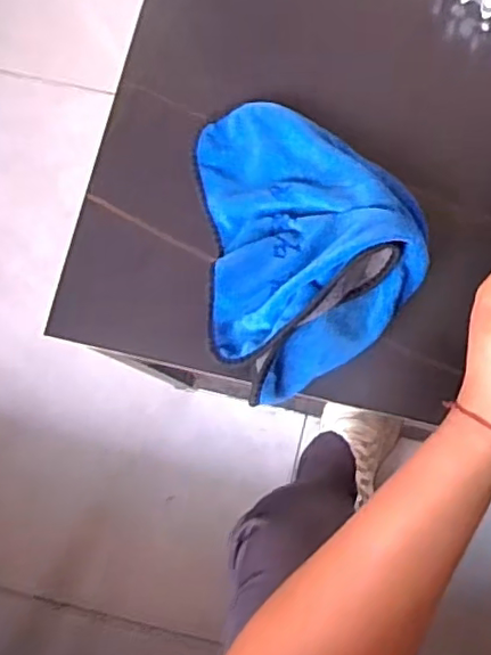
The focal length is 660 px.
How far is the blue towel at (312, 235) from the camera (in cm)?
54.6
